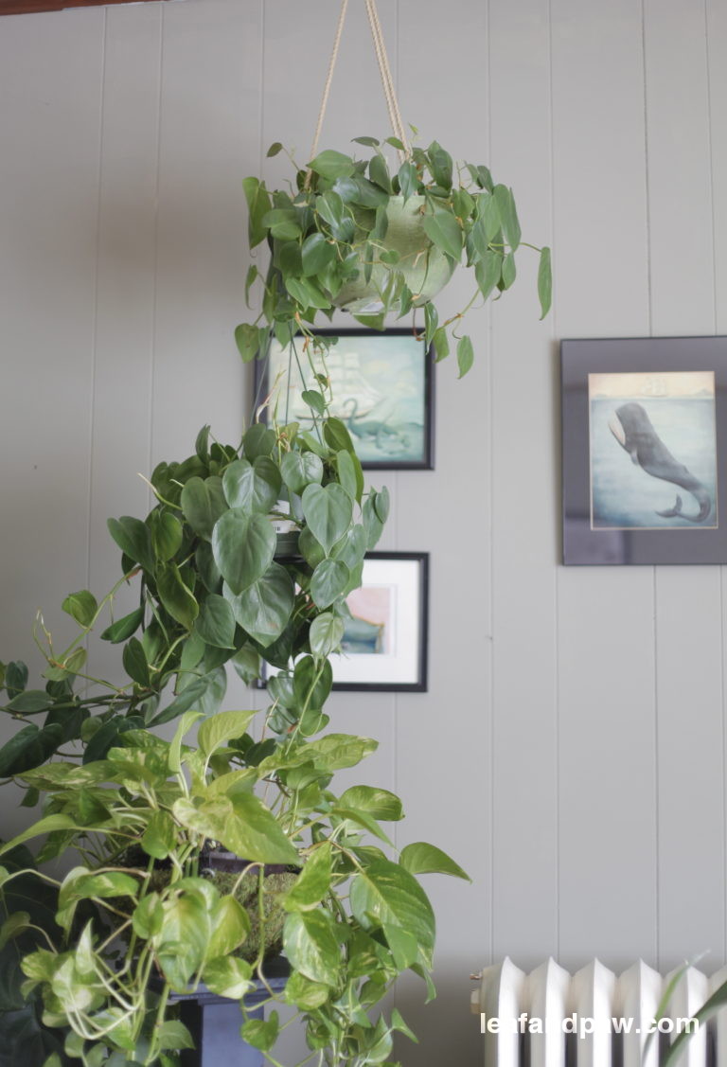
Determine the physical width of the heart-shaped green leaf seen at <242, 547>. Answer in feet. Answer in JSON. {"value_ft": 0.3}
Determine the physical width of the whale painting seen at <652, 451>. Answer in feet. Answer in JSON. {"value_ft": 0.7}
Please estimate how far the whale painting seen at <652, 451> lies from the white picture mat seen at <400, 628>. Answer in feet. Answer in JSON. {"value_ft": 1.7}
